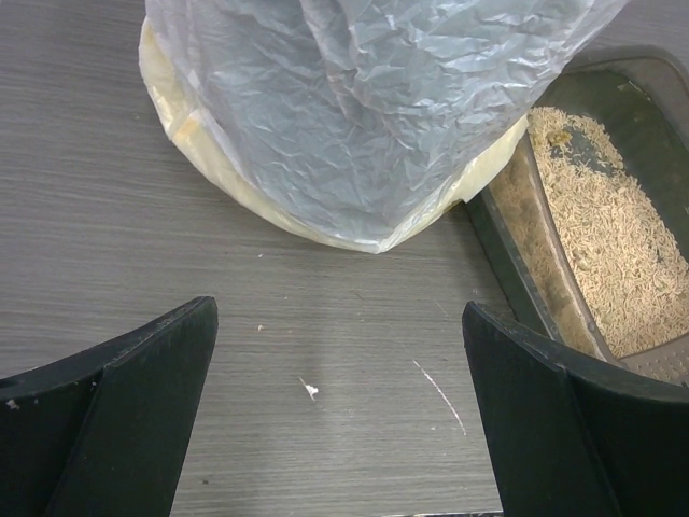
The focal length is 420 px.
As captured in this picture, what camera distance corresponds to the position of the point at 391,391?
14.55 inches

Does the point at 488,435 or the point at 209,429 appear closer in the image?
the point at 488,435

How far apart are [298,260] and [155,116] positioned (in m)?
0.195

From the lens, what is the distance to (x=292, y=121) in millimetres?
236

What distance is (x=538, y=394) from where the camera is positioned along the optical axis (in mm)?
92

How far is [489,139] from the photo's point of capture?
24.5 cm

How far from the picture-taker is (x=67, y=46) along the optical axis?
40.3 cm

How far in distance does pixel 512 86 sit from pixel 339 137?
0.291 ft

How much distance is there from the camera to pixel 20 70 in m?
0.387

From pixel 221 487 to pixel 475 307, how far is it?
28.1 cm

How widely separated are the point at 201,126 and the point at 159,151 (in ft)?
0.362

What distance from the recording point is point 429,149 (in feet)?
0.660

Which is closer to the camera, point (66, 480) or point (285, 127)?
point (66, 480)

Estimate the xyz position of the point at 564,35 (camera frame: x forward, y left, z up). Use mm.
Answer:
(176, -94, 96)

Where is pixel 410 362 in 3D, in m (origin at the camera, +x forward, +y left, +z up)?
(0.380, -0.061, -0.091)

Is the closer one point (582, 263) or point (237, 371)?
point (237, 371)

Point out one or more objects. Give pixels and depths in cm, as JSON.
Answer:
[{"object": "white bag", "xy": [356, 98], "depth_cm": 19.5}]

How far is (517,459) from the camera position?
10.3 centimetres
